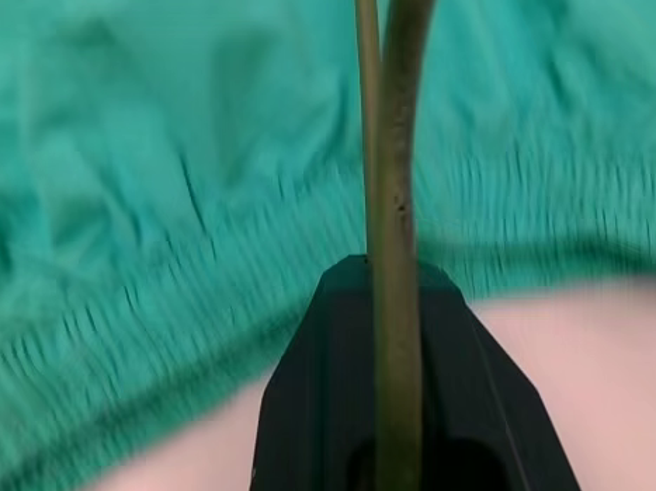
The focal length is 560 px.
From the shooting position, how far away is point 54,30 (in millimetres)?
140

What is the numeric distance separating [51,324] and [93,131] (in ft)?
0.155

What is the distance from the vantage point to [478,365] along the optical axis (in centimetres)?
6.6

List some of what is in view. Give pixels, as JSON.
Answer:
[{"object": "wire", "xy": [388, 149]}]

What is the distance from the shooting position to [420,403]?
0.209 ft

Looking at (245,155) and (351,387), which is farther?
(245,155)

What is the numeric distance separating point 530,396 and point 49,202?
0.111 m

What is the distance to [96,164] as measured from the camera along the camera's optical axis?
5.13 inches

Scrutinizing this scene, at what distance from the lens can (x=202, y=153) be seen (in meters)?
0.128

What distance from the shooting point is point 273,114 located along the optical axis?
130mm

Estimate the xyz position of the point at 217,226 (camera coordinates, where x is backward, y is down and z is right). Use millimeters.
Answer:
(-124, -4, -25)

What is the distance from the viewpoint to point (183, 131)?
0.425 feet

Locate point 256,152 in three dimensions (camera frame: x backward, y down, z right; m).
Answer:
(-0.128, -0.022, -0.017)

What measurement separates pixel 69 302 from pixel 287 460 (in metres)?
0.083

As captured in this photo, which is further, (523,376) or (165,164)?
(165,164)

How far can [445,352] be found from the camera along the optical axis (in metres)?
0.067
